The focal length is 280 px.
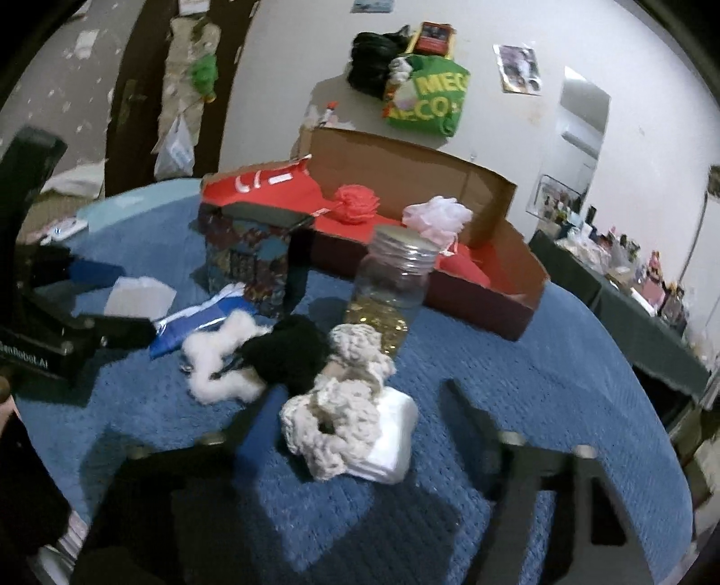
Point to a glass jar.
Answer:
[392, 288]

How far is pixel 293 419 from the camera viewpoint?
0.323ft

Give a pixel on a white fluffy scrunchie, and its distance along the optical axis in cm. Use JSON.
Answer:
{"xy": [216, 360], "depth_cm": 12.8}

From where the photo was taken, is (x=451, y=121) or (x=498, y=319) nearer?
(x=498, y=319)

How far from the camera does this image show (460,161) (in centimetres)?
37.2

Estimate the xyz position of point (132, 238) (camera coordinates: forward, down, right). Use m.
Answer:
(0.226, -0.084, -0.260)

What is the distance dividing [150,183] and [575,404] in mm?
1596

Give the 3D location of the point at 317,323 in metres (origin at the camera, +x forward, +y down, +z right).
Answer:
(0.188, 0.008, -0.030)

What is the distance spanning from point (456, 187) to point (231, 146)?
1.523 m

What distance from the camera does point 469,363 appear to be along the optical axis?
0.622 ft

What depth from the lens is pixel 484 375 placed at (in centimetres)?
18.1

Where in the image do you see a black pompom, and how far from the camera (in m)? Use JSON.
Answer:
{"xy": [288, 351], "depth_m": 0.114}

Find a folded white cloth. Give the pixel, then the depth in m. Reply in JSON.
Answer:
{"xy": [392, 446], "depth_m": 0.105}

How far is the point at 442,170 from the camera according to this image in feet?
1.277

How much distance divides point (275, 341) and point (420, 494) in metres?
0.096

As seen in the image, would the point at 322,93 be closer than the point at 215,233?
No

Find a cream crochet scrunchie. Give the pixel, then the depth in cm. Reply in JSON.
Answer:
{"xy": [333, 414], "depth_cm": 9.8}

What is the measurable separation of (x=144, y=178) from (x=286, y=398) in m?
1.434

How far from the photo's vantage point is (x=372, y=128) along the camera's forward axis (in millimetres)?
1100

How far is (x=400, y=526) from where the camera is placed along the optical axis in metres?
0.088

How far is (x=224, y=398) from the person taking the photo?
0.382 feet

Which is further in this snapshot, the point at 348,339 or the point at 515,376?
the point at 515,376
